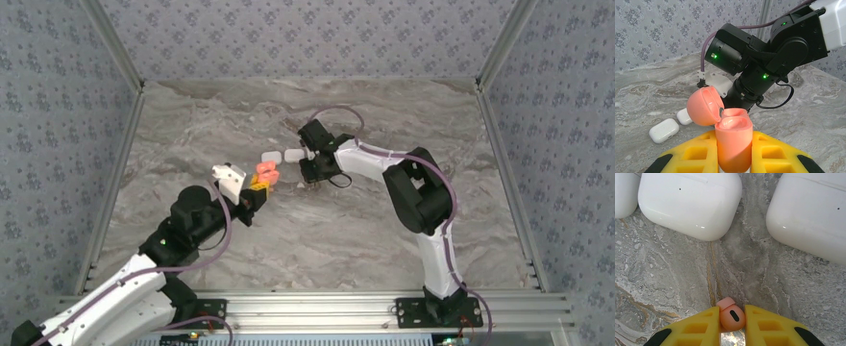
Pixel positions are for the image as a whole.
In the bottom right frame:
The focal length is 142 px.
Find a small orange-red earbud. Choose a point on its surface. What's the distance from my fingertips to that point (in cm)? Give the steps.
Where the fingertips would meet: at (732, 312), depth ≈ 9.4 cm
Small orange-red earbud: at (732, 317), depth ≈ 8.2 cm
Forward = object depth - fingertip depth = 8.2 - 9.4 = -1.2 cm
Right of the fingertips ≈ 0.0 cm
Down from the fingertips ≈ -0.2 cm
Straight-line distance = √(forward² + right² + down²) = √((-1.2)² + 0.0² + (-0.2)²) = 1.2 cm
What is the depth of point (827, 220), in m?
0.07
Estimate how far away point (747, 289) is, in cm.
9.4
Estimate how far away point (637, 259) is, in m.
0.10
